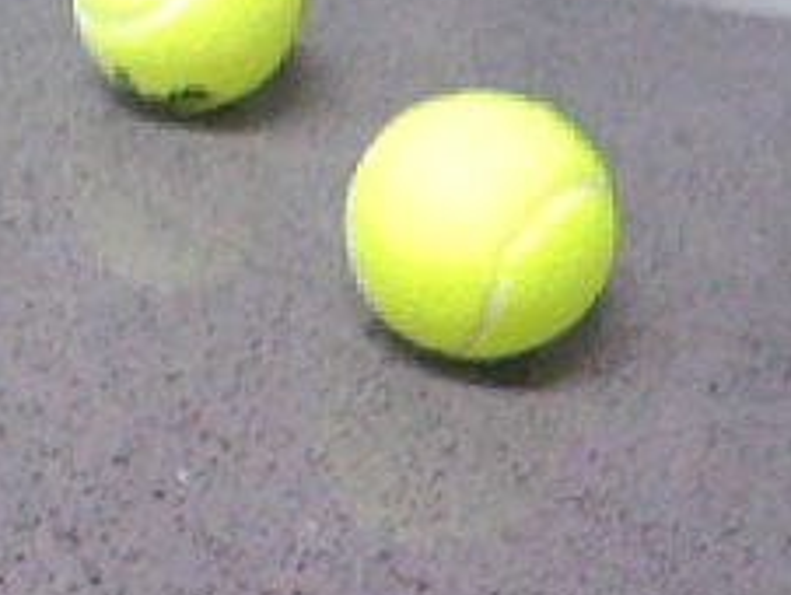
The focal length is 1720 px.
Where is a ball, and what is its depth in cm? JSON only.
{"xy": [484, 211], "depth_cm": 39.8}
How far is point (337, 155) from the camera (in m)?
0.512
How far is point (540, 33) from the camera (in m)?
0.602
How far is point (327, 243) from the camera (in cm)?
47.0
